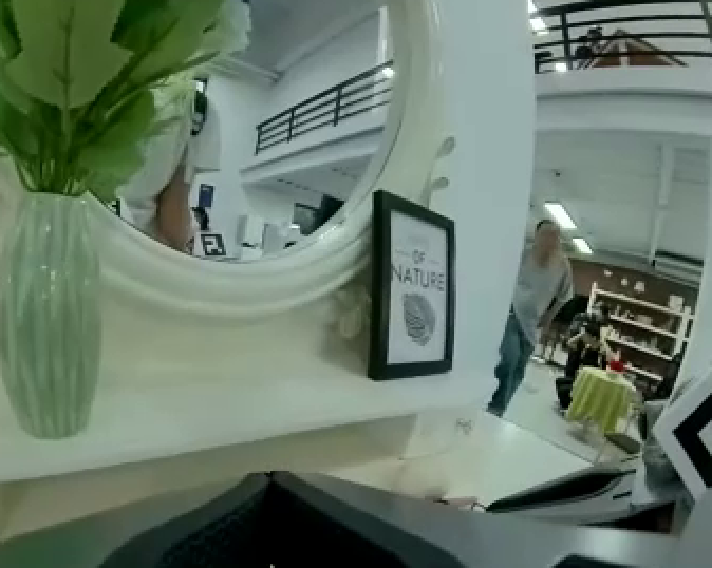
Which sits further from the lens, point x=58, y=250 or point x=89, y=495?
Point x=89, y=495, it's more distant.

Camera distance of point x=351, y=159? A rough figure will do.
Looks like 397 centimeters.

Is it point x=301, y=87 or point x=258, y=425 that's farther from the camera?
Point x=301, y=87 is farther.

